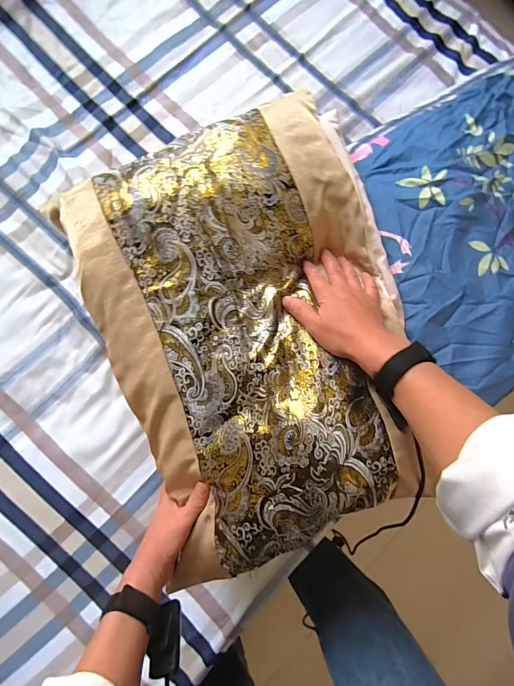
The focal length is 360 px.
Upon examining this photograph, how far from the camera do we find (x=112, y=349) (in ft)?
1.618

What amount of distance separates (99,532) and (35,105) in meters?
0.832

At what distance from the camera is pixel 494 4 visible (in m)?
1.370

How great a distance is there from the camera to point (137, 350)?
1.558 ft

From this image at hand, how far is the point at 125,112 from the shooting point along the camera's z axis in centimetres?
74.1

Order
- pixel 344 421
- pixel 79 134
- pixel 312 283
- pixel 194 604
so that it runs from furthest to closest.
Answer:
1. pixel 79 134
2. pixel 194 604
3. pixel 312 283
4. pixel 344 421

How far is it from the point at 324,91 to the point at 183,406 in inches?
28.46

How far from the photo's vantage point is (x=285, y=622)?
97.2 centimetres

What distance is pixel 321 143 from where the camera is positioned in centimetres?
49.1

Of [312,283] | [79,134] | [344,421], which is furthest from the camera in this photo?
[79,134]

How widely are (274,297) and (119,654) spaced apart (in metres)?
0.423

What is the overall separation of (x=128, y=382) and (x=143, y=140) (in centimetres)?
52.9

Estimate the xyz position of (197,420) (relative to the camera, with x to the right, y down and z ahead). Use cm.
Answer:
(-7.7, 10.1, 46.4)

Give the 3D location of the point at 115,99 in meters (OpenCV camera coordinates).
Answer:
(-0.289, -0.498, 0.747)

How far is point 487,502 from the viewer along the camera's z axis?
0.889ft

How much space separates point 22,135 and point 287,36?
583mm

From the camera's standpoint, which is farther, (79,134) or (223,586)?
(79,134)

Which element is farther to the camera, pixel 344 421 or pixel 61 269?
pixel 61 269

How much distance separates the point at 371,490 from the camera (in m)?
0.428

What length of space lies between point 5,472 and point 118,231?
0.492 meters

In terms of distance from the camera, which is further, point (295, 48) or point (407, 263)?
point (295, 48)

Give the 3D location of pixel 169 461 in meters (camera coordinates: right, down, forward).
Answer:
(-0.116, 0.158, 0.474)

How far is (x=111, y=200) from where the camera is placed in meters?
0.478
